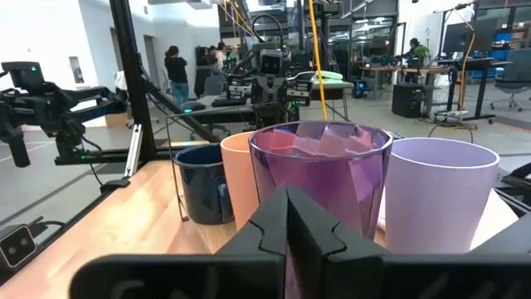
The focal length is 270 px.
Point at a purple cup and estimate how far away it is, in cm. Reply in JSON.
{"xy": [336, 146], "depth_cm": 18.8}
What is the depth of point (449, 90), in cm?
429.4
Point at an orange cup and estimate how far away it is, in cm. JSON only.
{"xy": [238, 171], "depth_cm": 25.4}
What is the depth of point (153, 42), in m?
4.909
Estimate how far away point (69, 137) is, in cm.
78.1
